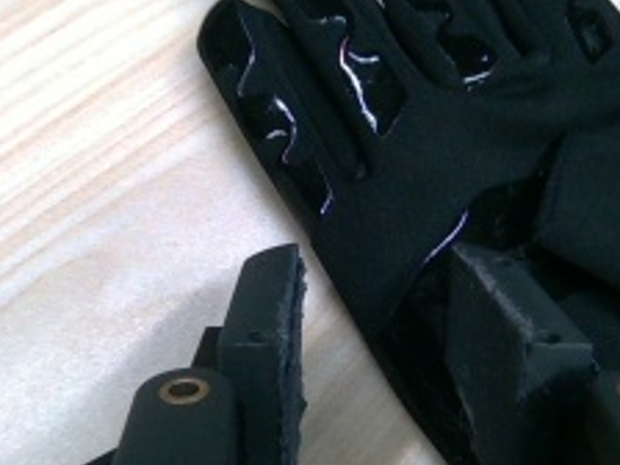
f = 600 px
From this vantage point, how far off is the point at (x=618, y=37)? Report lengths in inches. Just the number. 5.6
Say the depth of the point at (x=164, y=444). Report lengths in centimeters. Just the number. 6.0
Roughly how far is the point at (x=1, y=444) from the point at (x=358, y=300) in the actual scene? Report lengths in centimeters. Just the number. 6.9
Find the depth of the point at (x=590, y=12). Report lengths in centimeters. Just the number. 14.7
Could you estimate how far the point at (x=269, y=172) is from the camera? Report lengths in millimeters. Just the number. 131
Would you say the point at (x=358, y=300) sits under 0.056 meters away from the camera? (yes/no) No
